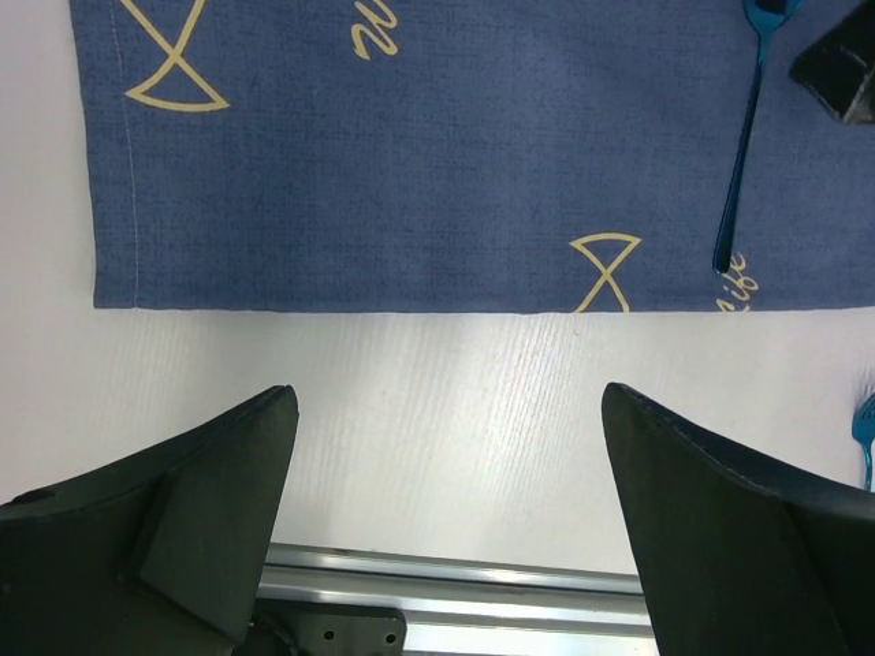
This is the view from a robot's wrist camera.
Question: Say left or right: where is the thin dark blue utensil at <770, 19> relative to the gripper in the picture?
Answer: right

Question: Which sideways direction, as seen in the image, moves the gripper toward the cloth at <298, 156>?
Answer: left

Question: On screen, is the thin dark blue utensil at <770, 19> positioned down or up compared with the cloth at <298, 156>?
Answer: up

